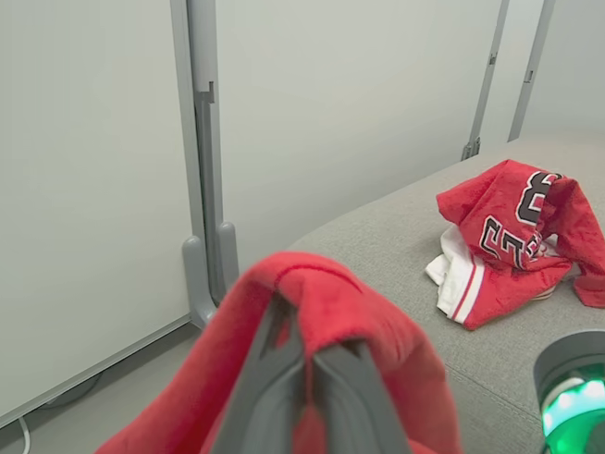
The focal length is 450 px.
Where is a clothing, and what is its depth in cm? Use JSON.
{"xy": [526, 232], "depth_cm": 44.8}
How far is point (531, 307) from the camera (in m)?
0.472
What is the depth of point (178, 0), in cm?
64.1
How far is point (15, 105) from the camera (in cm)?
53.3
